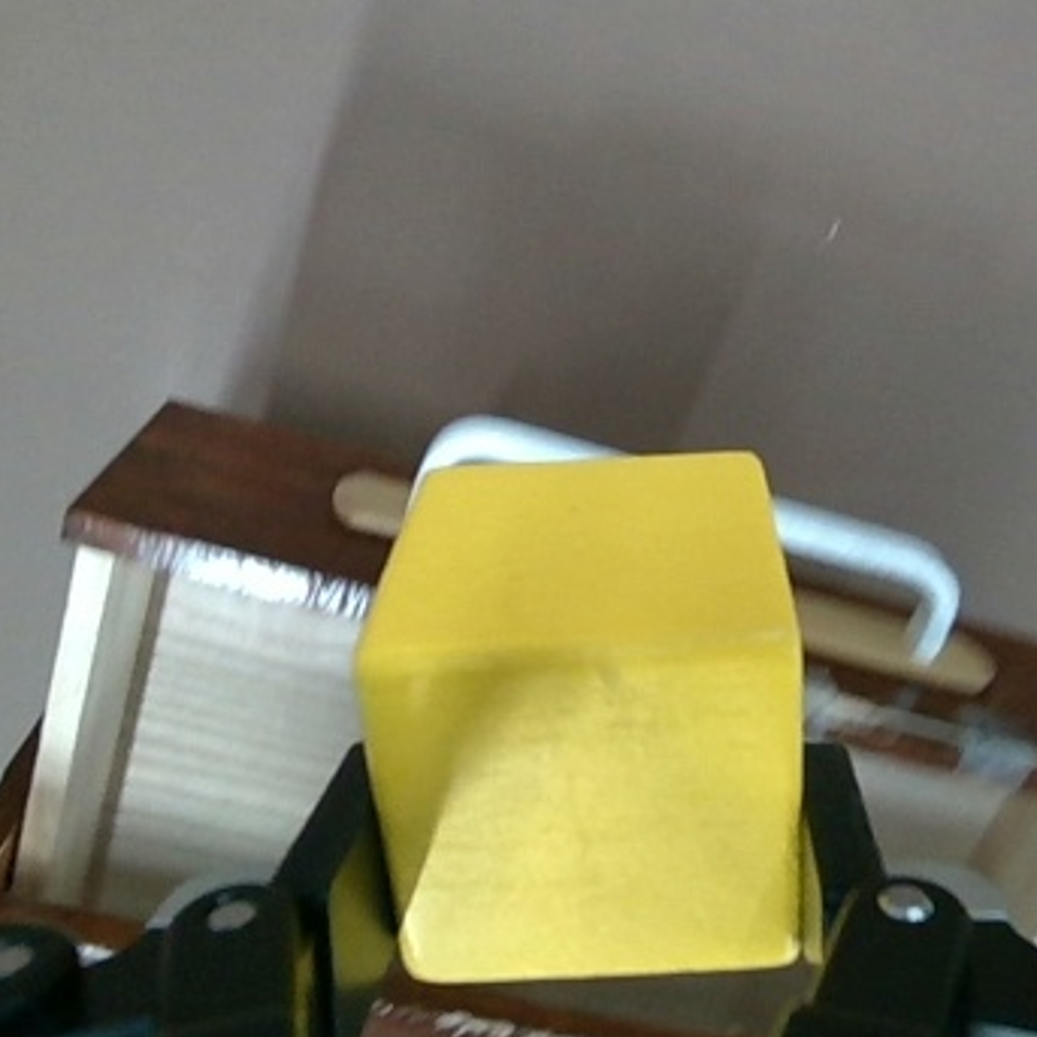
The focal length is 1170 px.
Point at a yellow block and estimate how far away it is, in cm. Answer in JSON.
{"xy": [578, 715], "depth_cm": 12.8}
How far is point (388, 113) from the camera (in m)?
0.43
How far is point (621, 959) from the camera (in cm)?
14.0
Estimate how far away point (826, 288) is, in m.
0.47
